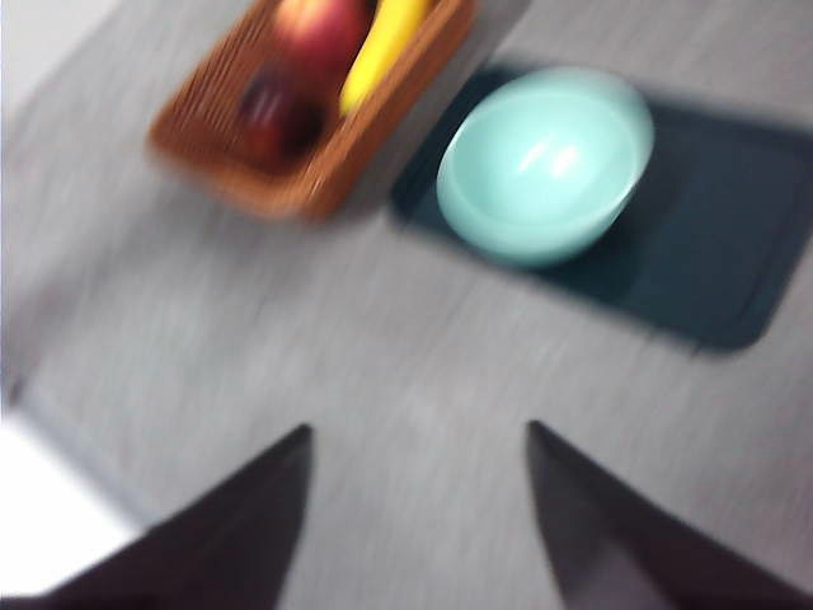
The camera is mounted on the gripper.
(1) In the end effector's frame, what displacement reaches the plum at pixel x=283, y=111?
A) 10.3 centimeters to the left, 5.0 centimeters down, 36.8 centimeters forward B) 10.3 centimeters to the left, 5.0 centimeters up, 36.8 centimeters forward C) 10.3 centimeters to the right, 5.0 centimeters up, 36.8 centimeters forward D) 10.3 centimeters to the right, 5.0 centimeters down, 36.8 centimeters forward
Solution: B
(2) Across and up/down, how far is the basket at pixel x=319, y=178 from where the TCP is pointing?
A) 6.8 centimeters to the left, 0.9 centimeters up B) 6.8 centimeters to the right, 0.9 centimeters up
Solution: A
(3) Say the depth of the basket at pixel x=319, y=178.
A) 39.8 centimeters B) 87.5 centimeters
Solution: A
